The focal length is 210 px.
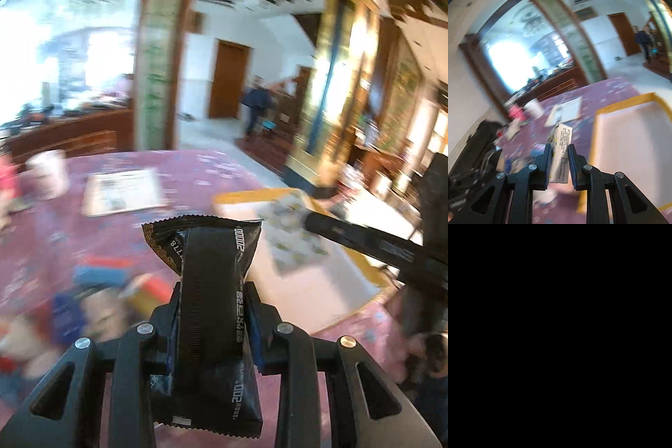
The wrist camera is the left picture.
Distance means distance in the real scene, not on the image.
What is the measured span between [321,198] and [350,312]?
7.163 ft

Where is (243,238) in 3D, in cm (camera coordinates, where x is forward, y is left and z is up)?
(11.5, -1.1, -0.8)

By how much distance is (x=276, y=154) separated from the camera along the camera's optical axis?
2.74m

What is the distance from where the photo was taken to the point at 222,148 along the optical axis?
9.760 feet

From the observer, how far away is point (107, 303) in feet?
0.55

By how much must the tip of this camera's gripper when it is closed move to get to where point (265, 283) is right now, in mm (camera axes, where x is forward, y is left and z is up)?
(187, -71, -52)

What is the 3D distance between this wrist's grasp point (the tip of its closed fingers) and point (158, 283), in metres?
0.14

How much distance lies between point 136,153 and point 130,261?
0.44 meters

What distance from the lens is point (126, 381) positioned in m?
0.05

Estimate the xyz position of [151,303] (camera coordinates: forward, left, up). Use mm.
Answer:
(222, 83, -91)

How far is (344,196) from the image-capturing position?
205.7 cm

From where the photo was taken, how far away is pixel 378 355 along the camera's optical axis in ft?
0.72

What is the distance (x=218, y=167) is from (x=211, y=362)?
23.88 inches

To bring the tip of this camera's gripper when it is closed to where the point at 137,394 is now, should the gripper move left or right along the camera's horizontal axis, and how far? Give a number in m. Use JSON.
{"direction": "left", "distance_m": 0.019}

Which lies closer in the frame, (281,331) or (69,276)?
(281,331)

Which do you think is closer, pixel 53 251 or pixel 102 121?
pixel 53 251

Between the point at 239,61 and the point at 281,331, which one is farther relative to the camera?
the point at 239,61

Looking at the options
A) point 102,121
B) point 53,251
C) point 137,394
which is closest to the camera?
point 137,394

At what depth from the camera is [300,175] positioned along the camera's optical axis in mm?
2155

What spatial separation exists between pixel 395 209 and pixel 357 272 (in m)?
3.48

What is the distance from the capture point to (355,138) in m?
1.85

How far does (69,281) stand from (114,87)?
117.6 centimetres

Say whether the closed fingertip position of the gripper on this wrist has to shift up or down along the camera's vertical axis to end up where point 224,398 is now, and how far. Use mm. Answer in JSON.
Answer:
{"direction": "down", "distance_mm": 33}

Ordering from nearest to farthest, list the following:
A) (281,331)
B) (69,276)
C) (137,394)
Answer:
1. (137,394)
2. (281,331)
3. (69,276)

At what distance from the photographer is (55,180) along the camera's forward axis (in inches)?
15.33

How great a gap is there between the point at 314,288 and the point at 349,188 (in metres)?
2.19

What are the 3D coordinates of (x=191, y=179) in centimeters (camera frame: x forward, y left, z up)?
(55.0, 8.5, 11.8)
